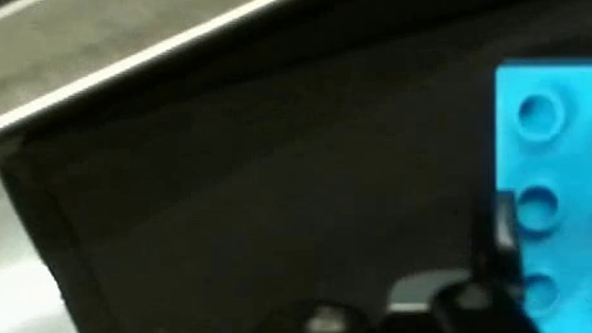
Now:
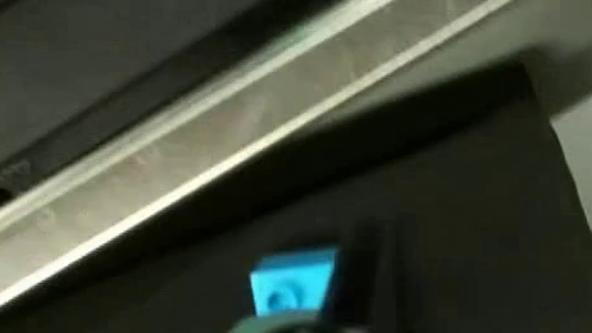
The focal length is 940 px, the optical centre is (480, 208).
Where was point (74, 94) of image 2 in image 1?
out of view
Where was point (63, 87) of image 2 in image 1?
out of view
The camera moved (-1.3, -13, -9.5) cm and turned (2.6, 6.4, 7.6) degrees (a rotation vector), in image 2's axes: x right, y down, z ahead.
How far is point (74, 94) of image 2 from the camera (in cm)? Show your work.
Match in image 1: out of view, so can't triangulate
Estimated depth ≈ 35.1 cm
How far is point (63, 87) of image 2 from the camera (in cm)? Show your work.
Match in image 1: out of view, so can't triangulate
Estimated depth ≈ 35.0 cm
